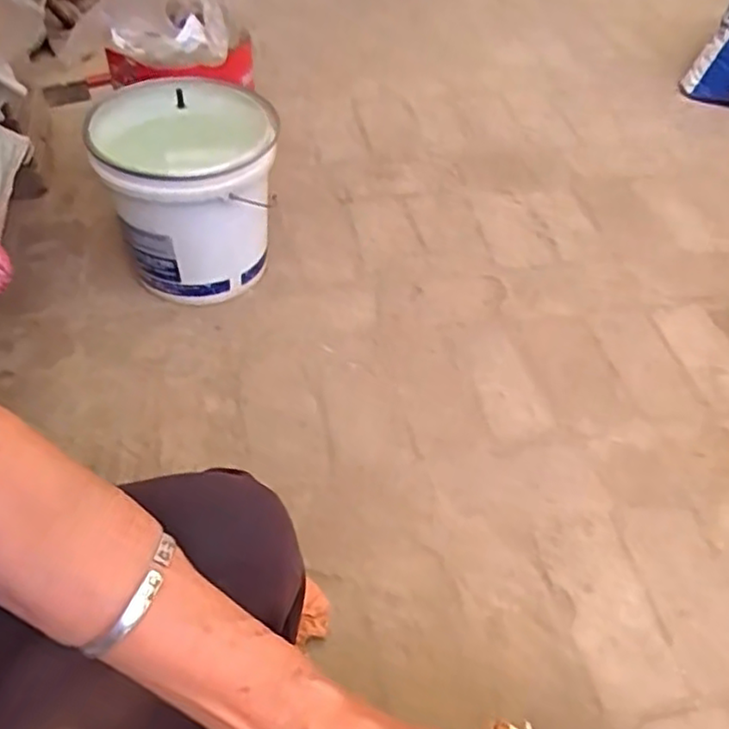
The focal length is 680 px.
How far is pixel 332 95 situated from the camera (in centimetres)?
151.5

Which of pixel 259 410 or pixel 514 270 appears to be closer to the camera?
pixel 259 410

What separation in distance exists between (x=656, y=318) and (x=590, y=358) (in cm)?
16.1

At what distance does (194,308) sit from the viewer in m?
1.119

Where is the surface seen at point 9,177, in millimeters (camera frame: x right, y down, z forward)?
(-479, -253, 921)

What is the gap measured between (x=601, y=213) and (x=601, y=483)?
2.112ft

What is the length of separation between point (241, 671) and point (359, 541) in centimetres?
58.6

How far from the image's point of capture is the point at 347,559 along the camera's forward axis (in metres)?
0.863

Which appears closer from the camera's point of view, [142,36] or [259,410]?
[259,410]

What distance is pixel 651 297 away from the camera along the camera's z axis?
3.915ft

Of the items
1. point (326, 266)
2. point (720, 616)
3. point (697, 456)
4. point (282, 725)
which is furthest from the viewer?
point (326, 266)

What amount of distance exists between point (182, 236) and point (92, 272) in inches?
9.56

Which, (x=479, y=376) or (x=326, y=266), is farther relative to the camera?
(x=326, y=266)

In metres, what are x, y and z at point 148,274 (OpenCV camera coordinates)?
(-0.347, -0.145, 1.097)

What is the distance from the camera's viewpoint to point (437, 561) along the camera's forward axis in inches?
33.32

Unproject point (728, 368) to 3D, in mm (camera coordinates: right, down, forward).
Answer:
(575, 6, 1079)

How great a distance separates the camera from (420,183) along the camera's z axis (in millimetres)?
1413

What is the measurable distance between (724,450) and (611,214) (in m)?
0.581

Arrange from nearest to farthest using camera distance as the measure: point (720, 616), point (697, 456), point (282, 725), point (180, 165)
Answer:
point (282, 725) → point (720, 616) → point (697, 456) → point (180, 165)

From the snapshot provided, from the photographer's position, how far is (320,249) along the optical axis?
125.4 centimetres

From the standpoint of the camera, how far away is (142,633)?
0.313m

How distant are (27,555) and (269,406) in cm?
68.3

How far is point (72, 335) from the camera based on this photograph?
1.087 meters
